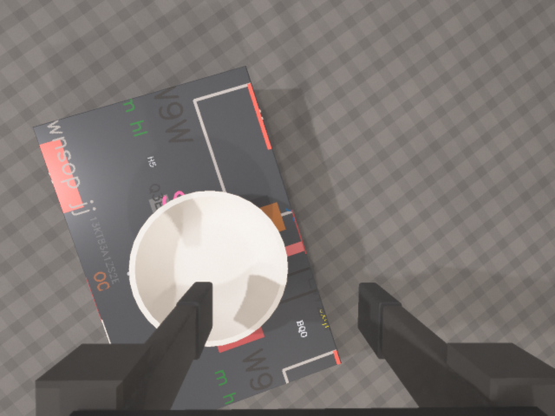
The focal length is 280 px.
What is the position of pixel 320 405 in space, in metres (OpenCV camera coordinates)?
(0.034, 0.157, 0.220)

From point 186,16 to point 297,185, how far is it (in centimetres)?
15.2

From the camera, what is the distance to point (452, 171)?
225 mm

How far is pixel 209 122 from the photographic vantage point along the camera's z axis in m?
0.173

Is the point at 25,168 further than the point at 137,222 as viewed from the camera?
Yes

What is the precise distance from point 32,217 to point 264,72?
0.203 meters

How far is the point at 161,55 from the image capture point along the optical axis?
20.7 cm

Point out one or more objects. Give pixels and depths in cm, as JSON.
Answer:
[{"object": "bowl", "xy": [214, 254], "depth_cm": 17.0}, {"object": "box", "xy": [161, 165], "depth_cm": 17.1}]

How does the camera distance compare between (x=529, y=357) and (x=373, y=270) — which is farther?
(x=373, y=270)

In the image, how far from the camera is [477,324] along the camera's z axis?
229mm

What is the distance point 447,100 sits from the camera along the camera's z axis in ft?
0.735

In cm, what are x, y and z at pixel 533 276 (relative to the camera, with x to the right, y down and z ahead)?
(21.5, 5.7, 23.2)

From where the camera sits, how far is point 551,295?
0.766 feet

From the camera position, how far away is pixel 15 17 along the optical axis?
0.199m

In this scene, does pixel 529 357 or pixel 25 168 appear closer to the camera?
pixel 529 357

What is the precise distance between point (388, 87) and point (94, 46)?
226mm

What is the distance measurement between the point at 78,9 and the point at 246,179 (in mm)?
181

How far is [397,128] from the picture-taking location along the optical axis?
221 millimetres
